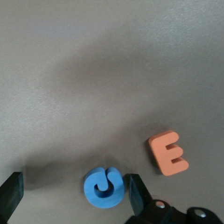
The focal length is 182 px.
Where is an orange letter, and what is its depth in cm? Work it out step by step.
Location: (168, 153)
Edges: (161, 133), (175, 173)
Apparent size = √((175 − 161)² + (173 − 133)²) = 42 px
True size ≈ 3.3 cm
Depth = focal length × true size / apparent size = 182 × 3.3 / 42 = 14.3 cm
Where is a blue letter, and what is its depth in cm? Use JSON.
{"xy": [104, 187], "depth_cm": 14.2}
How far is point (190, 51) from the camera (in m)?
0.132
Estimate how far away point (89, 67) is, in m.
0.137
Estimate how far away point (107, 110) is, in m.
0.141
